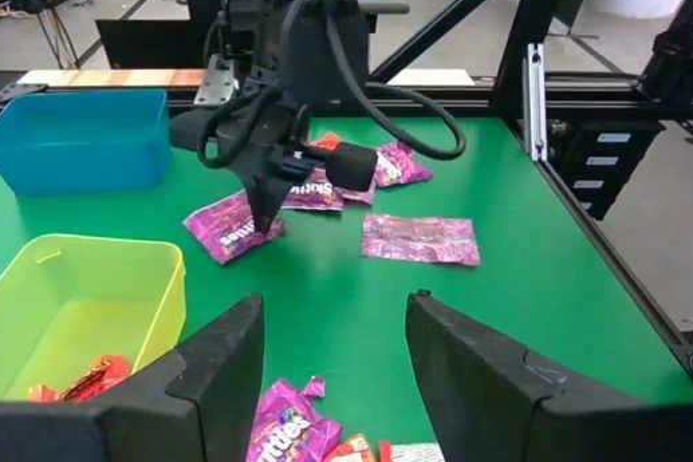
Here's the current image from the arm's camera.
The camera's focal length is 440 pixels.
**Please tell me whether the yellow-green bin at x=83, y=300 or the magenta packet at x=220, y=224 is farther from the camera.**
magenta packet

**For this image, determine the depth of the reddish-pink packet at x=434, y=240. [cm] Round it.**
43

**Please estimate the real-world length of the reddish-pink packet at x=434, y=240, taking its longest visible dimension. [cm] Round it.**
11

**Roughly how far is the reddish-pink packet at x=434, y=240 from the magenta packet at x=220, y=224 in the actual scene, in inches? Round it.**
8

